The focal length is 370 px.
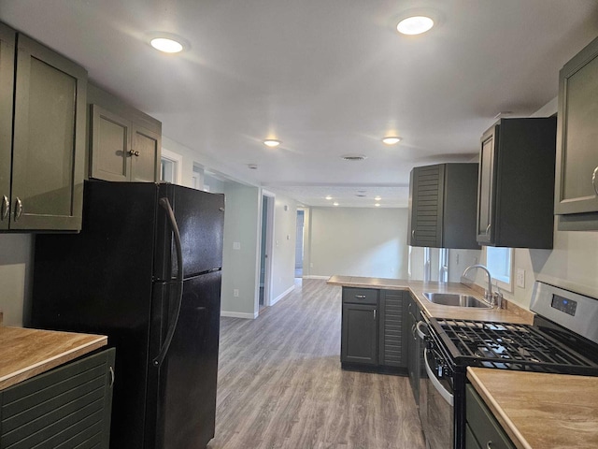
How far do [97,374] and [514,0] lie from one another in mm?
2050

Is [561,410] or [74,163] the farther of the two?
[74,163]

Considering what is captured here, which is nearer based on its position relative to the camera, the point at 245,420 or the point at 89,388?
the point at 89,388

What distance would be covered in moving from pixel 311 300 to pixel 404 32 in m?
6.39

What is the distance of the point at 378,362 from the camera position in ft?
11.9

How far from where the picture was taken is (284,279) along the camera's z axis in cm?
774

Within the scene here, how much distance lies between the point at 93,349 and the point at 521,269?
250cm

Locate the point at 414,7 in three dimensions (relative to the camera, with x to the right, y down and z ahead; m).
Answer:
(0.37, -0.70, 1.20)

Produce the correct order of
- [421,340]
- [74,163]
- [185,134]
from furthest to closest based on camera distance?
[185,134], [421,340], [74,163]

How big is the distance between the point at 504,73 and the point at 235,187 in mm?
4488

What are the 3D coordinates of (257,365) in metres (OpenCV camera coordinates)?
(-0.43, 1.44, 3.81)

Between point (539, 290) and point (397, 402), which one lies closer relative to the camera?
point (539, 290)

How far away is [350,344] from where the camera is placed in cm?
371

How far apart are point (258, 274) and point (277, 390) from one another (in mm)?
2689

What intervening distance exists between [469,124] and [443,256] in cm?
260

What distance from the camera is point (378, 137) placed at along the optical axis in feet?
9.50

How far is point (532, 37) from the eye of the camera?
1387mm

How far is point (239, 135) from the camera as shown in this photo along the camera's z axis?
294 cm

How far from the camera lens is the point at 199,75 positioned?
1.82 metres

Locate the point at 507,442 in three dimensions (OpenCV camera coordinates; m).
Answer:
(0.57, 0.59, 1.01)

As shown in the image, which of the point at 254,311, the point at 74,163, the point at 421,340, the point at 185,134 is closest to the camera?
the point at 74,163

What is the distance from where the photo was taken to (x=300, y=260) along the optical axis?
482 inches

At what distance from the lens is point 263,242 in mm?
6770
